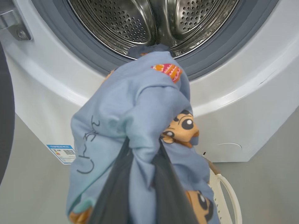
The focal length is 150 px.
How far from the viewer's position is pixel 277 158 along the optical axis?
45.3 centimetres

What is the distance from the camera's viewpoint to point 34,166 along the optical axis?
1.489ft

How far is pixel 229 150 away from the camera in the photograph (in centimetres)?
40.3

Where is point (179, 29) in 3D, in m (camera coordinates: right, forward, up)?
(0.096, 0.479, 0.268)

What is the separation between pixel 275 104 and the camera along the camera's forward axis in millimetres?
282

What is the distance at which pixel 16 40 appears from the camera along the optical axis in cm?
19.7

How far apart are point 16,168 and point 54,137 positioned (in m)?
0.240

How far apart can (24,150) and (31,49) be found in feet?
1.436

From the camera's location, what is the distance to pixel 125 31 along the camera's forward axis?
18.69 inches

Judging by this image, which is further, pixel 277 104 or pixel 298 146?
pixel 298 146

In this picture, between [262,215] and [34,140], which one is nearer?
[262,215]

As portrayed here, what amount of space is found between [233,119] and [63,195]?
46.6 cm

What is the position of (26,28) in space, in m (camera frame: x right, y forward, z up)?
(-0.165, 0.189, 0.113)

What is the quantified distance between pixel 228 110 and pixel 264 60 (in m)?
0.103

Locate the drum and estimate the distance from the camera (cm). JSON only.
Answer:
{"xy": [122, 25], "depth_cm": 46.5}

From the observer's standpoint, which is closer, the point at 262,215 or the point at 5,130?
the point at 5,130

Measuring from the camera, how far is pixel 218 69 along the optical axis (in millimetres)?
248

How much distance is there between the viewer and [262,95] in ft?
0.874
